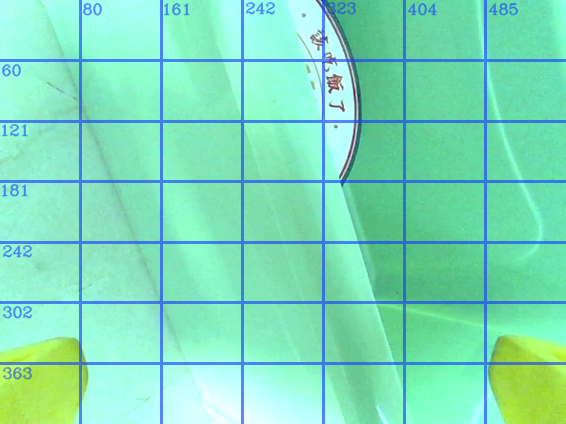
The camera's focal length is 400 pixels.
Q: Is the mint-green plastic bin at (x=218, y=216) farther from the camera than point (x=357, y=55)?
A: Nope
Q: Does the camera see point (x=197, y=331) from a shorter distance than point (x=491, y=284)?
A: Yep
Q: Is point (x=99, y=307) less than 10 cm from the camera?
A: Nope
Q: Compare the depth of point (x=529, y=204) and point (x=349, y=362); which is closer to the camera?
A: point (x=349, y=362)
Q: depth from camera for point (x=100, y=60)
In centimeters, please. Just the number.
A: 18.5
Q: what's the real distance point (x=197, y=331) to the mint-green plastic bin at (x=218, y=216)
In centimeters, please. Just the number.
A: 10.1
